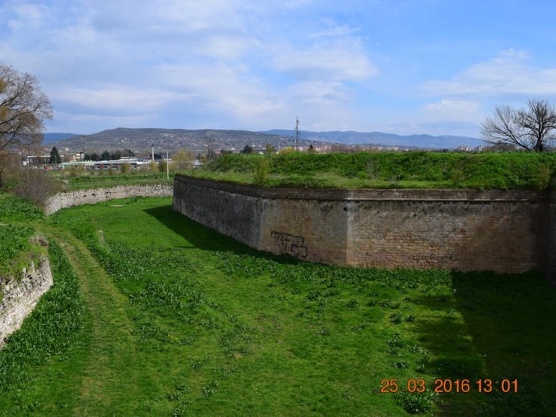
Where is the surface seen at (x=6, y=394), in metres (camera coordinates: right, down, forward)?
(-4.84, 3.32, 7.91)

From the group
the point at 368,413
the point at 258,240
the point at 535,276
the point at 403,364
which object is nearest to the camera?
the point at 368,413

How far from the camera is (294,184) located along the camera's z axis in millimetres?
18041

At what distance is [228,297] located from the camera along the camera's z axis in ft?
44.6

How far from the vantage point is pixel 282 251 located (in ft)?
60.4

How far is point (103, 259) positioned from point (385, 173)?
11519 mm

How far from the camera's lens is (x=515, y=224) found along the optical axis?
15956mm

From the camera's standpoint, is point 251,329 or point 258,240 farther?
point 258,240

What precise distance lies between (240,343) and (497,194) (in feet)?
35.1

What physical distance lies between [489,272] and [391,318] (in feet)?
19.2

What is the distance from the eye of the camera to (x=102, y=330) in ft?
35.8

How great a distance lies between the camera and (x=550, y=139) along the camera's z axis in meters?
28.0

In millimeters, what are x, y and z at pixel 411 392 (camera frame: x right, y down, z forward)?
(2505, 3445, 8526)

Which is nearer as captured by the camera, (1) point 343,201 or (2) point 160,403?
(2) point 160,403

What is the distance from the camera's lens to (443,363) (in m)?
9.62

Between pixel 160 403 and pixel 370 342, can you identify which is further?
pixel 370 342

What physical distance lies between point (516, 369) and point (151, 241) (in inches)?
625

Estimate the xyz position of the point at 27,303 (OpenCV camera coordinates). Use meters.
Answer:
(-6.18, 2.34, 10.98)

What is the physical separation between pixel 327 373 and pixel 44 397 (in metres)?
5.38

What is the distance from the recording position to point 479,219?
16063 mm

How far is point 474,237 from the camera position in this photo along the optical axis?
16.1 m

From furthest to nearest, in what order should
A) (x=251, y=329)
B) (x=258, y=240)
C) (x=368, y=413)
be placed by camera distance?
1. (x=258, y=240)
2. (x=251, y=329)
3. (x=368, y=413)

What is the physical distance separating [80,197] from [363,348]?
3270 cm
